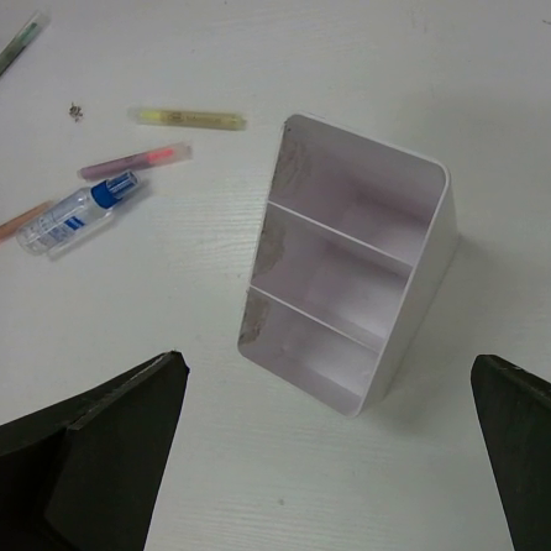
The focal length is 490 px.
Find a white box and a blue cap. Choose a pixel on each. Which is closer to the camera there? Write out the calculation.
White box: pixel (358, 283), depth ≈ 36.7 cm
Blue cap: pixel (116, 188), depth ≈ 43.0 cm
Depths: 36.7 < 43.0
Closer: white box
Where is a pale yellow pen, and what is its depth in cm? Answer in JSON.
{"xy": [232, 122], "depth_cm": 41.8}
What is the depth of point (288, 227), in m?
0.30
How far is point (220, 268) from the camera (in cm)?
41.0
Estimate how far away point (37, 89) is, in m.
0.50
